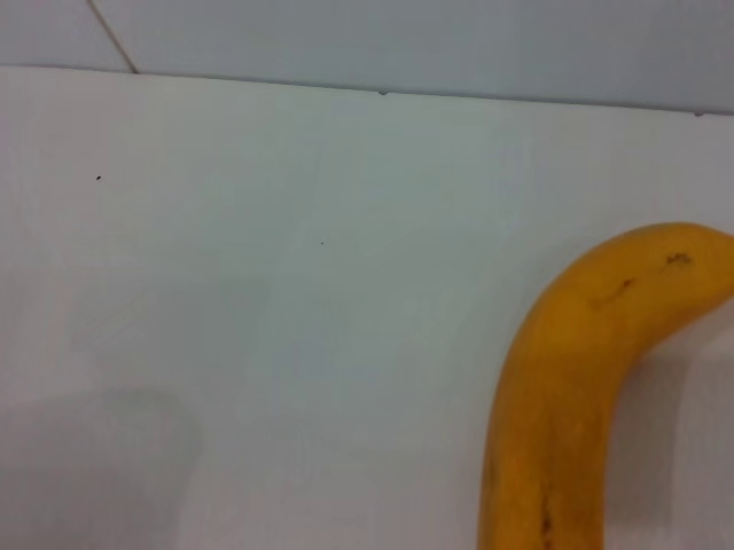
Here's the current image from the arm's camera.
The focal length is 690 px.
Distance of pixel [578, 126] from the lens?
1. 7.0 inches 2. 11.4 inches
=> 2.
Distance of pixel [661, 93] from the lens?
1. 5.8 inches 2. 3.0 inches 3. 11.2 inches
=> 3.
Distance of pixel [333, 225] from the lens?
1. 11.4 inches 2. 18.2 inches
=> 1.
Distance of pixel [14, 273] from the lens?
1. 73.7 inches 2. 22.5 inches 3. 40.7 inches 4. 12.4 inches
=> 4.
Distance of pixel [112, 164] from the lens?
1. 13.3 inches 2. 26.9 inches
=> 1.
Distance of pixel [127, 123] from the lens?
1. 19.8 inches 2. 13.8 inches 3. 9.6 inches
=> 2.
